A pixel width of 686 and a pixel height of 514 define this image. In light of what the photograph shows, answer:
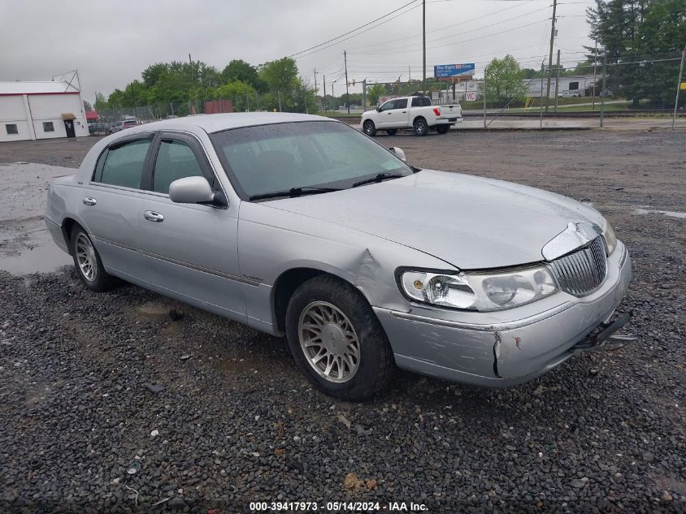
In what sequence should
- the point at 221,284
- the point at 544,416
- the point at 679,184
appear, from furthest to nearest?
1. the point at 679,184
2. the point at 221,284
3. the point at 544,416

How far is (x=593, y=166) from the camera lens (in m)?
11.9

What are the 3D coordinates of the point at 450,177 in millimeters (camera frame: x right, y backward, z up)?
(811, -4294, 600)

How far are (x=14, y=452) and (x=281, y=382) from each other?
149cm

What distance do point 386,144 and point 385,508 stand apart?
21422mm

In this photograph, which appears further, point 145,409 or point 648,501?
point 145,409

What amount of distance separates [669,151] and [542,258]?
43.8ft

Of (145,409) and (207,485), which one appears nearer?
(207,485)

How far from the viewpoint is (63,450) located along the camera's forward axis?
298cm

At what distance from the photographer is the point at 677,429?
2.87 m

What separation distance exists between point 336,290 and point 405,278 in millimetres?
434

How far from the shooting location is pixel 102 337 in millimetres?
4401

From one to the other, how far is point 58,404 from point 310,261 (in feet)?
5.88

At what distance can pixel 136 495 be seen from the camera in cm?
262

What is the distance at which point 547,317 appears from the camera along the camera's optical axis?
2.69 metres

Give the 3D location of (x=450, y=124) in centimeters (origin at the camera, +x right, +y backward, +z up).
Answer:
(479, -2538, 590)

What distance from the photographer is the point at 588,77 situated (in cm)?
5136

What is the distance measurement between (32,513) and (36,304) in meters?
3.07

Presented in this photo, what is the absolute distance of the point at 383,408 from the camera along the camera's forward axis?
321cm

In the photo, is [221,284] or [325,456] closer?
[325,456]

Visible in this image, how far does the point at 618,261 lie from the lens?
136 inches

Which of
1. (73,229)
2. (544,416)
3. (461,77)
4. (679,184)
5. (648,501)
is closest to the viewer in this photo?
(648,501)

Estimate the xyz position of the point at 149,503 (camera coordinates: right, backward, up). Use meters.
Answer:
(-0.87, -2.58, -1.12)
